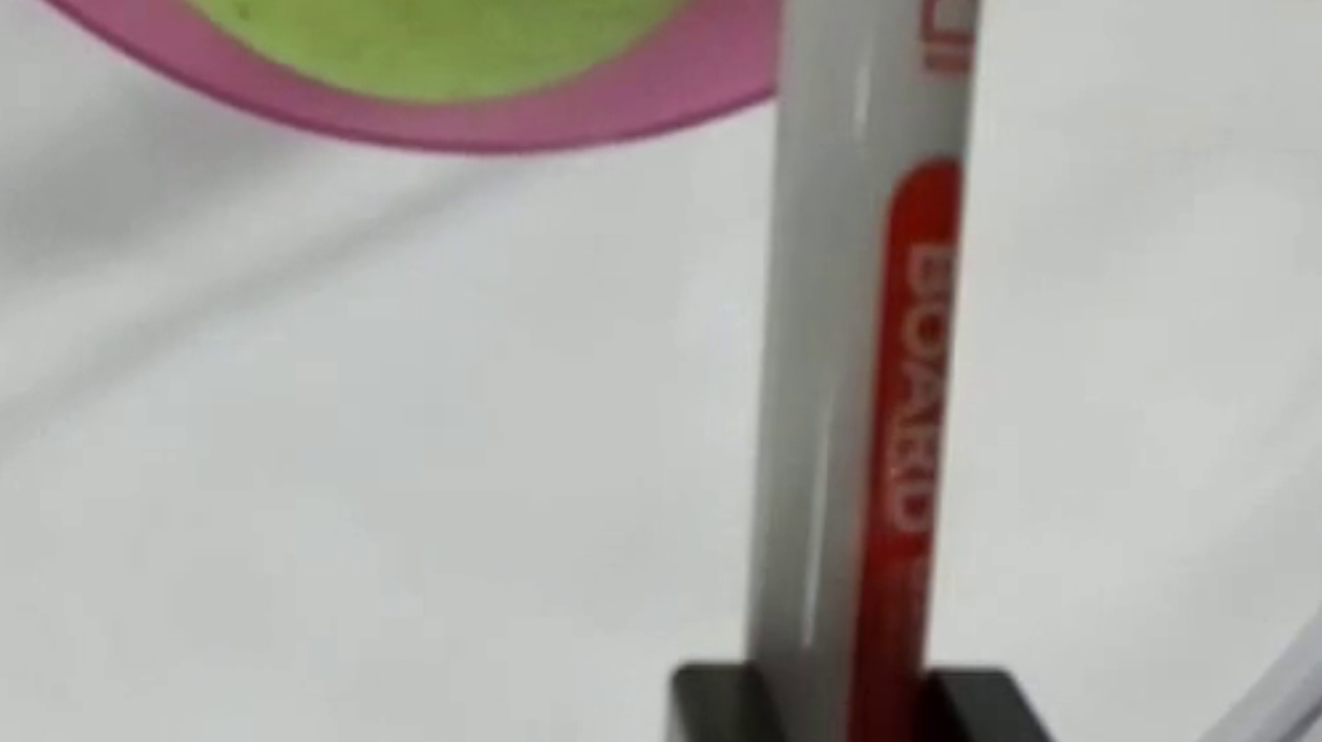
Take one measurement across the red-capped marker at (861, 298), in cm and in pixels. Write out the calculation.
Real size ≈ 1.5 cm
Edges: (768, 293), (954, 304)
Size in the image = sqrt((954 - 768)^2 + (304 - 293)^2) = 186 px
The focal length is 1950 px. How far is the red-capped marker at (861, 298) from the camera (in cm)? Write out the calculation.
Depth = focal length * real size / size in the image = 1950 * 1.5 / 186 = 15.7 cm
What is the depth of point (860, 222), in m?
0.152
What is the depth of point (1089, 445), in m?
0.273
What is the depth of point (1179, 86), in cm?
23.5
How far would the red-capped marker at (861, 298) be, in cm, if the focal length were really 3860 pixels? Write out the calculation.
Depth = focal length * real size / size in the image = 3860 * 1.5 / 186 = 31.1 cm
